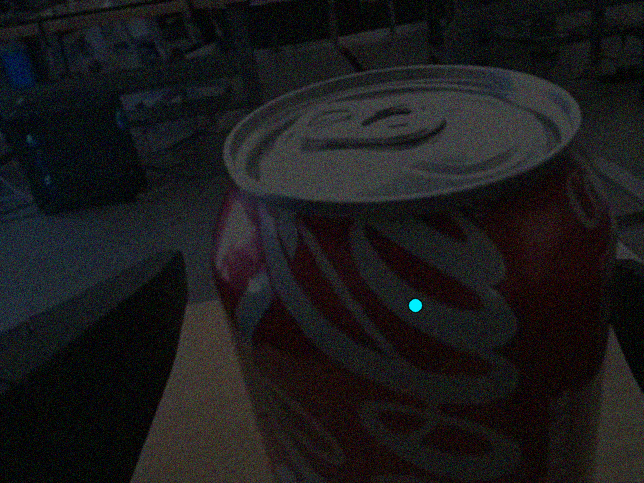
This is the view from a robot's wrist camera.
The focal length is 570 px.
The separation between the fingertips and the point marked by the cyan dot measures 4 centimetres.
